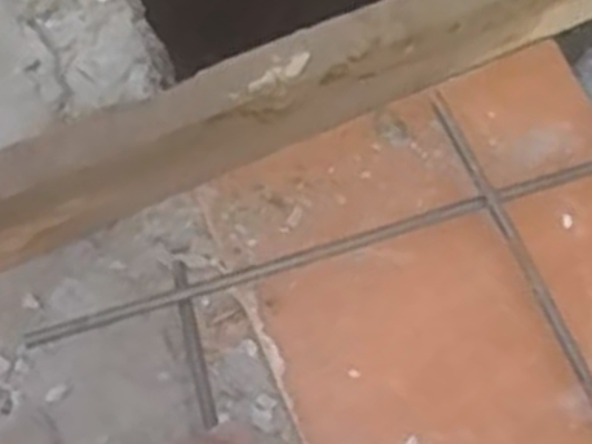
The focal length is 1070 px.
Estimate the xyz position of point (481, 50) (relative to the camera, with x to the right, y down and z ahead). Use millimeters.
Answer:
(112, -104, 641)

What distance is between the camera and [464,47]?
2.050ft

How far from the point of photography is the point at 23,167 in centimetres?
53.5

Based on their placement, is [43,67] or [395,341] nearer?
[395,341]

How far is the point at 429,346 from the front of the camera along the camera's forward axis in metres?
0.595

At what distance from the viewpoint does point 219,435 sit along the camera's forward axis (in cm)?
52.3

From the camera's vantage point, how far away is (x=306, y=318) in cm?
60.4

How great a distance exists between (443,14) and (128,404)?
27.1 cm

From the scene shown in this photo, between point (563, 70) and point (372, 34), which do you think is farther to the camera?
point (563, 70)

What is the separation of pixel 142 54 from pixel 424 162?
20.0 centimetres

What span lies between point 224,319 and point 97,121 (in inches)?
5.54

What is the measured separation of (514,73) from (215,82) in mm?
207

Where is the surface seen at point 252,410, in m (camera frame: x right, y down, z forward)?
(-0.024, 0.102, 0.588)

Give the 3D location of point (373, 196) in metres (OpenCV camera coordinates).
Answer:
(0.046, -0.015, 0.630)

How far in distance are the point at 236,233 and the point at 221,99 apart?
9.8 centimetres

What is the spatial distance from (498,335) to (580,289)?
54mm

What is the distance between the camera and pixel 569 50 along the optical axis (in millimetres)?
676

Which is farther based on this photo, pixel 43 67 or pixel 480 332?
pixel 43 67

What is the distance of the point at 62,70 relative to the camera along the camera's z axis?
68.1 cm

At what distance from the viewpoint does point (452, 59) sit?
0.631m

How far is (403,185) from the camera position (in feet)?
2.074
